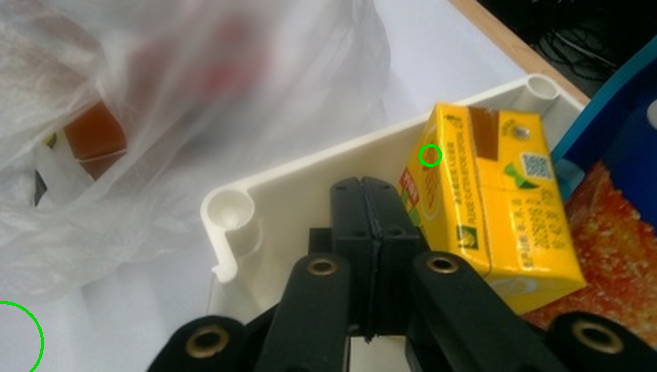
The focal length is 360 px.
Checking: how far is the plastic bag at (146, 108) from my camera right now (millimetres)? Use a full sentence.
From where the picture was taken, the plastic bag at (146, 108) is about 130 mm away.
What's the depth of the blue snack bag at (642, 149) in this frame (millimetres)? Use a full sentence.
The distance from the camera to the blue snack bag at (642, 149) is 114 mm.
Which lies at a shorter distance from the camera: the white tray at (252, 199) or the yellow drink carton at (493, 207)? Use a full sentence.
Comparing the white tray at (252, 199) with the yellow drink carton at (493, 207), the nearer to the camera is the yellow drink carton.
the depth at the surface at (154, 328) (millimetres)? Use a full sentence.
In this image, the depth of the surface at (154, 328) is roughly 181 mm.
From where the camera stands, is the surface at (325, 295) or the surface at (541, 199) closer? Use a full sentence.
Between the surface at (325, 295) and the surface at (541, 199), the one closer to the camera is the surface at (325, 295).
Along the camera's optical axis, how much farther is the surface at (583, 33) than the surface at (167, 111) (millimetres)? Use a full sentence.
The extra depth of the surface at (583, 33) over the surface at (167, 111) is 1484 mm.
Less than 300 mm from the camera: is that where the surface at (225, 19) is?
yes
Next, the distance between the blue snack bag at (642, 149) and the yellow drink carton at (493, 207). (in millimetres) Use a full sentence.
A string stretched from the blue snack bag at (642, 149) to the yellow drink carton at (493, 207) would measure 55 mm.
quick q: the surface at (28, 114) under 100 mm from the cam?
no
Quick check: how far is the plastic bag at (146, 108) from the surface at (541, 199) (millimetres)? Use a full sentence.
From the plastic bag at (146, 108) to the surface at (541, 199) it is 138 mm.
